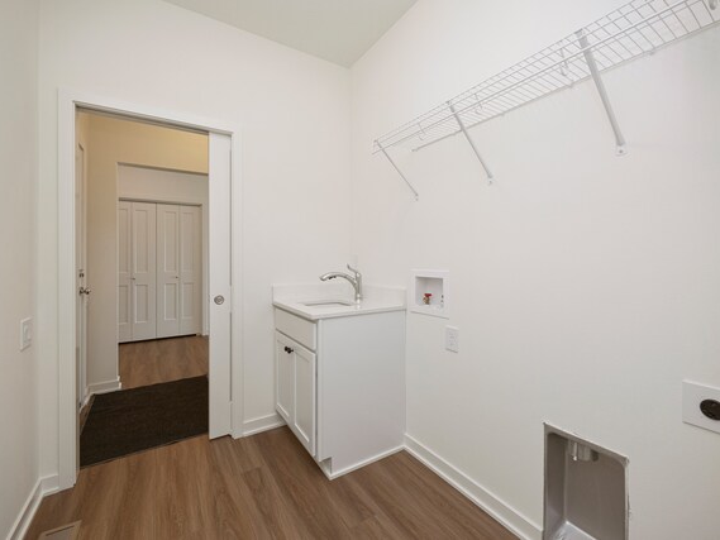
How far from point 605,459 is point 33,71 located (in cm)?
302

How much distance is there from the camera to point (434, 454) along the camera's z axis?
5.88ft

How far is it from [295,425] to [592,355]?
1.57 metres

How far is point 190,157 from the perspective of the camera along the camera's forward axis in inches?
146

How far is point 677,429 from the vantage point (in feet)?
3.20

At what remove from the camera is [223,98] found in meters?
2.06

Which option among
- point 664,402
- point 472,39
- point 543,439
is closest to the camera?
point 664,402

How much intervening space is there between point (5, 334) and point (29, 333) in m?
0.28

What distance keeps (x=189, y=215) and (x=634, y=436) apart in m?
5.11

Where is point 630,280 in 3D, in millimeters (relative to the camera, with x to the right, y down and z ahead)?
(894, 33, 1063)

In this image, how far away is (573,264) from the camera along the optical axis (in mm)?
1206

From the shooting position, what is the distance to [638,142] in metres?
1.04

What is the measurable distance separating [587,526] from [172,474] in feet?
6.46

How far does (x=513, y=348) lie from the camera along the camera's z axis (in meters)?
1.41

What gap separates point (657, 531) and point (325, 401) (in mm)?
1310

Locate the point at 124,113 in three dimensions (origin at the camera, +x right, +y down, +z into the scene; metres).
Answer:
(-1.31, -0.88, 1.78)

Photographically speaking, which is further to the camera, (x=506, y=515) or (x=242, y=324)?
(x=242, y=324)

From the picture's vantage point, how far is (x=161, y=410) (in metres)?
2.45

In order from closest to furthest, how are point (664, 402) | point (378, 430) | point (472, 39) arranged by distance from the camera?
point (664, 402) → point (472, 39) → point (378, 430)

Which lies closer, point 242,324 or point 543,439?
point 543,439

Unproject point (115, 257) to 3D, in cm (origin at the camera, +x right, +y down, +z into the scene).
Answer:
(-219, -11, 286)

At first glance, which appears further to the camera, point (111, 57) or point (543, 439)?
point (111, 57)

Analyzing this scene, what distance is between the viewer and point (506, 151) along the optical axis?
4.66 feet
